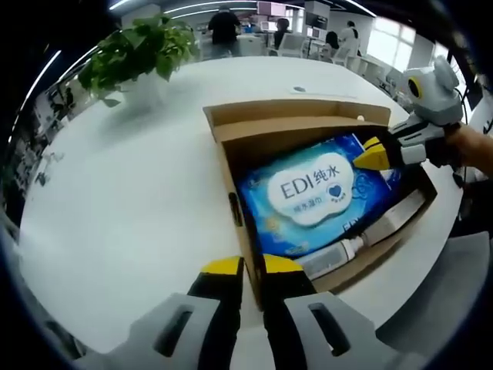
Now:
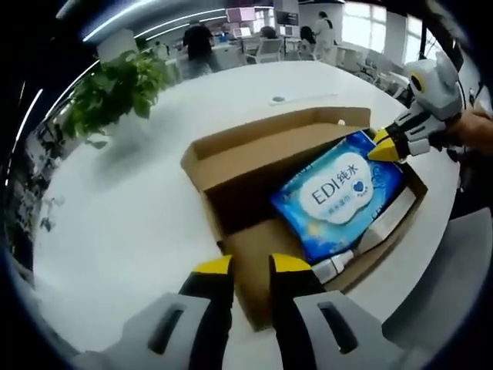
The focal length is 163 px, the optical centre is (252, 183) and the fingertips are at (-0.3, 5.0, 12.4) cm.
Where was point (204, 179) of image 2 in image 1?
[222, 134]
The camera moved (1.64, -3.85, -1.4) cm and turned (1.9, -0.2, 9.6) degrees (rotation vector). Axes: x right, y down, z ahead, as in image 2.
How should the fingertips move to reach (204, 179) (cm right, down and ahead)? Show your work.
In image 1: (222, 134)
Lens distortion: small
With the camera's turn undone = (222, 134) rotated by (-1.9, 0.2, -9.6) degrees = (216, 145)
Parallax in y = 145 - 179 = -34 px
Pixels from centre = 145 - 183 = -38 px
Depth = (focal length · move down - pixels from centre · move ahead) / parallax = (163 · (-3.85) - (-38) · (-1.4)) / (-34) = (-627.55 - 53.2) / (-34) = -680.75 / (-34) = 20.0 cm
Right of the camera = (x - centre x) · depth / focal length = (204 - 252) · 20.0 / 163 = -5.9 cm
Down from the camera = (y - centre y) · depth / focal length = (179 - 183) · 20.0 / 163 = -0.5 cm
From the fingertips = (right, down, depth) - fingertips = (-5.9, -0.5, 20.0) - (-0.3, 5.0, 12.4) = (-5.6, -5.5, 7.6) cm
Would closing now pinch that exact spot? no
